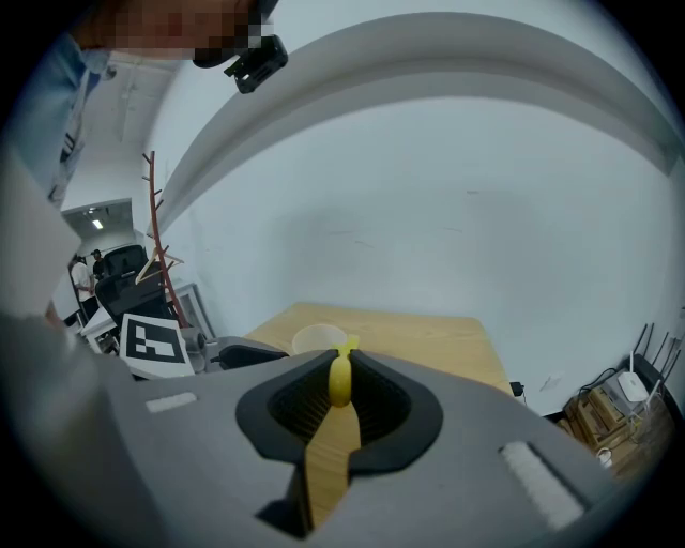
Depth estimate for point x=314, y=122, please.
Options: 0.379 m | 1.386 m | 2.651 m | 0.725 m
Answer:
0.379 m
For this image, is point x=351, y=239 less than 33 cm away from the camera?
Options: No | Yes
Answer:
No
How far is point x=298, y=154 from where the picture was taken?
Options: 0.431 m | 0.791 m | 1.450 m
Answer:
0.431 m
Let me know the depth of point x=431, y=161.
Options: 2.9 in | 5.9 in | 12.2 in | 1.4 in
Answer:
12.2 in
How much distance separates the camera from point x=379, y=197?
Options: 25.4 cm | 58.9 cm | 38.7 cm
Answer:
38.7 cm
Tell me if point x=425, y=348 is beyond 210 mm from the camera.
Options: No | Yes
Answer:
Yes
